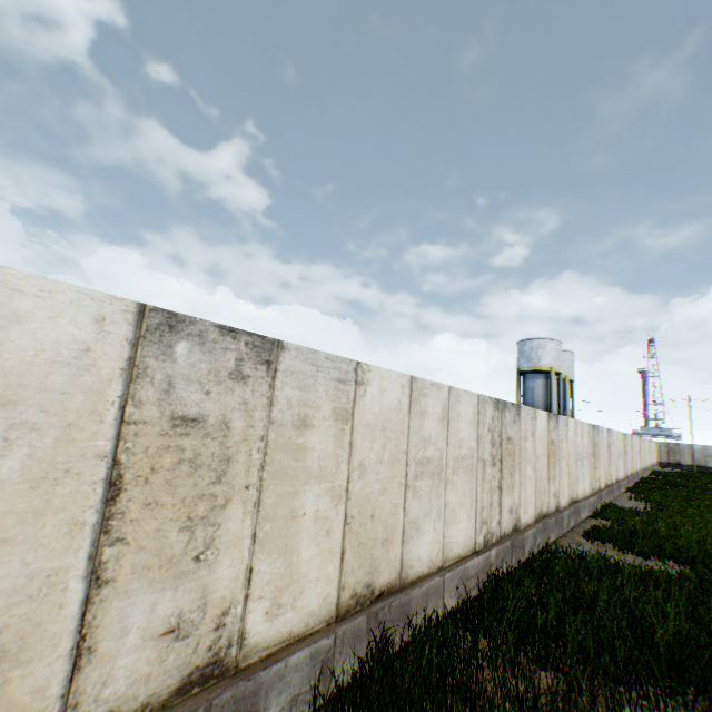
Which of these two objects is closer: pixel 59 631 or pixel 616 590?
pixel 59 631

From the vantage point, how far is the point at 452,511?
604 centimetres

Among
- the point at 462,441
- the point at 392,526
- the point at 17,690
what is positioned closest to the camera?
the point at 17,690

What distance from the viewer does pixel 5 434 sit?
2.11 meters

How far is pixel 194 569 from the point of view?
2867 mm

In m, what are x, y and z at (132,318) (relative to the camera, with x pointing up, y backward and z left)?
(0.28, -2.64, 1.65)

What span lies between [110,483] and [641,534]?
14.8m

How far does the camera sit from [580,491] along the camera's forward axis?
43.7ft

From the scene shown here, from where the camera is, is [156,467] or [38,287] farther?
[156,467]

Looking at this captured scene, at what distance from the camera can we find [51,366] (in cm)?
228

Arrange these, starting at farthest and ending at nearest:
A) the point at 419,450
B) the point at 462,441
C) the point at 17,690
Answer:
the point at 462,441
the point at 419,450
the point at 17,690

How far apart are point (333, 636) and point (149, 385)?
333cm

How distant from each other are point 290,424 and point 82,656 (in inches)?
84.4

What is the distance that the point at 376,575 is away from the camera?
451 centimetres

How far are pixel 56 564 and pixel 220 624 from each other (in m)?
1.43

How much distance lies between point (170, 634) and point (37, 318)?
248 cm

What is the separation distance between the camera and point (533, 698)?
3.77 m

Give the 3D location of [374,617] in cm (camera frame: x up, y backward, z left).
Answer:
(-322, -438, -23)

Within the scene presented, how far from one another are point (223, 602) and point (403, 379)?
3.32 metres

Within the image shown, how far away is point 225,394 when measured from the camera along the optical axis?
10.3 ft

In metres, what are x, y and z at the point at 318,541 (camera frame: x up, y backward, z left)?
(-2.00, -3.84, 0.40)

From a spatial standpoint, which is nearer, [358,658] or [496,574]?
[358,658]

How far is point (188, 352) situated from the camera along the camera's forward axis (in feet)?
9.61
